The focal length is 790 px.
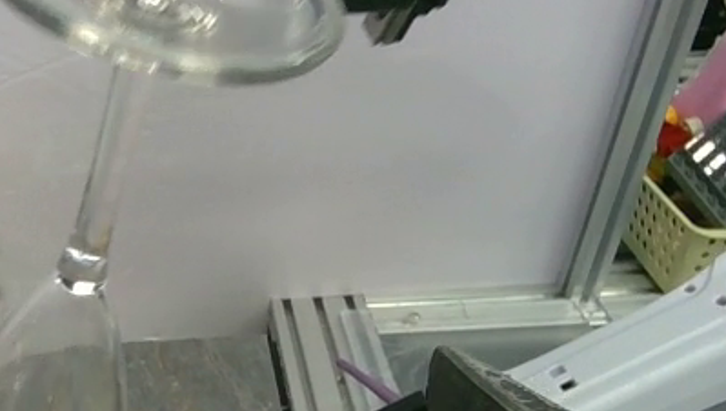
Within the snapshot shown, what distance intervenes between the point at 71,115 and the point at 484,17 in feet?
1.078

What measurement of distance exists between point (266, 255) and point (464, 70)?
0.230 meters

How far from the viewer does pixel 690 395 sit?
0.425m

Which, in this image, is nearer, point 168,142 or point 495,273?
point 168,142

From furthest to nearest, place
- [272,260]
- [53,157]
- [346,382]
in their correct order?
[272,260]
[346,382]
[53,157]

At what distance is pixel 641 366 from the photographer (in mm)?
422

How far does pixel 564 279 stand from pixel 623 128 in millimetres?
164

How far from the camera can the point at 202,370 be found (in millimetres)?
649

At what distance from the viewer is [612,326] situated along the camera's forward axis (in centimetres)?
44.8

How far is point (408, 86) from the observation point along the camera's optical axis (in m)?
0.659

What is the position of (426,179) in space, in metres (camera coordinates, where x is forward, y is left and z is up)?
(0.711, -0.051, 0.022)

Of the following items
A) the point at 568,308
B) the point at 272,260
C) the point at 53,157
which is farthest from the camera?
the point at 568,308

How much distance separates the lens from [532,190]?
0.743 m

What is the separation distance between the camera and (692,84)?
38.42 inches

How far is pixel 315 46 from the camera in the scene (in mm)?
147

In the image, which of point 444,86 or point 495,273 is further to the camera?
point 495,273

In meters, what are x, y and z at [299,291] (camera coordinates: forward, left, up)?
(0.744, 0.062, -0.082)

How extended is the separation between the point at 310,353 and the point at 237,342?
0.213 feet

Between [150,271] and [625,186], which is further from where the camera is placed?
[625,186]

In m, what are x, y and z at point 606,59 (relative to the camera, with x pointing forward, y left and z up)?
(0.692, -0.190, 0.116)

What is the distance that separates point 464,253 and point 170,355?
0.291m

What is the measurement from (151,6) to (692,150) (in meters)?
0.803

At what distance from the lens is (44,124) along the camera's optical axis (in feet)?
1.945
